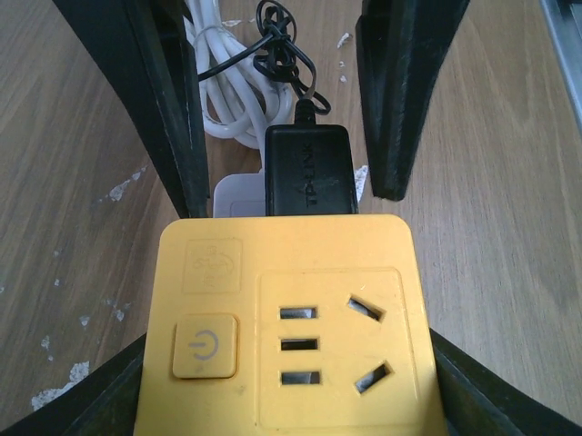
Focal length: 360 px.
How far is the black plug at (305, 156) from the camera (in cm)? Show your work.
Actual size ≈ 2.5 cm
Edges: (265, 158), (350, 155)
Size in the image = √((350 − 265)² + (158 − 155)²) = 85 px
Depth = focal length × actual size / size in the image = 360 × 2.5 / 85 = 10.6 cm
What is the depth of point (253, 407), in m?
0.07
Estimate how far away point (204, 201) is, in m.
0.10
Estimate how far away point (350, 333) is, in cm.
7.2
